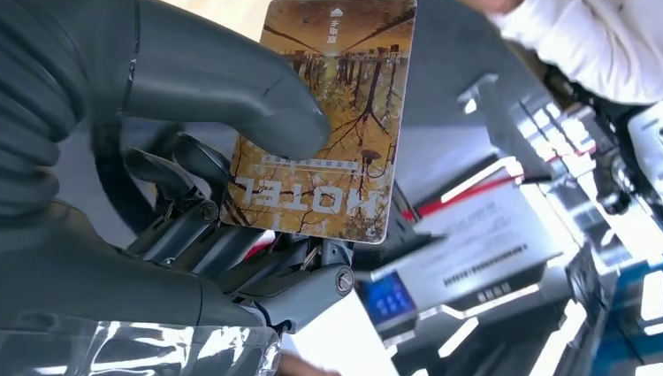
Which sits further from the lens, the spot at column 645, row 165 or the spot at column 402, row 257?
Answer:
The spot at column 645, row 165
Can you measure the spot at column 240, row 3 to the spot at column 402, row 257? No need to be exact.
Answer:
0.9 m
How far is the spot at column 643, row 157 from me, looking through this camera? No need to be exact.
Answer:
1.6 m
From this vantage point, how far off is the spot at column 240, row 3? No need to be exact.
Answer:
0.4 m
